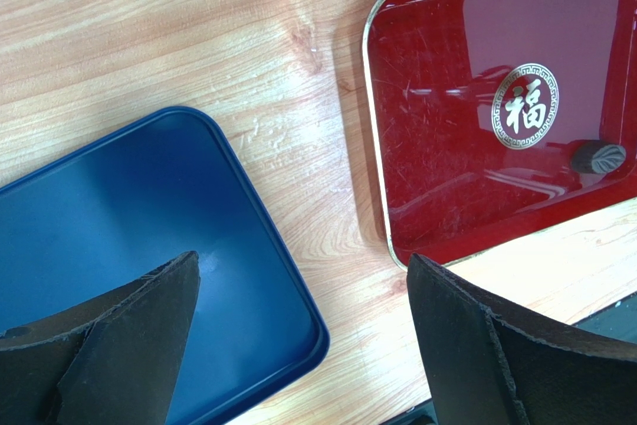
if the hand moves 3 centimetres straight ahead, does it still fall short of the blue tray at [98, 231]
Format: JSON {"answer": true}
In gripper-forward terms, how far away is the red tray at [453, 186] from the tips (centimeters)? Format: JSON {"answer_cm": 10.0}
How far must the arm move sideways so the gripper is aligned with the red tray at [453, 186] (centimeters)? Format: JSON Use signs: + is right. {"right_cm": 10.0}
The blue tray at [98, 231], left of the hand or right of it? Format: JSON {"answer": "left"}
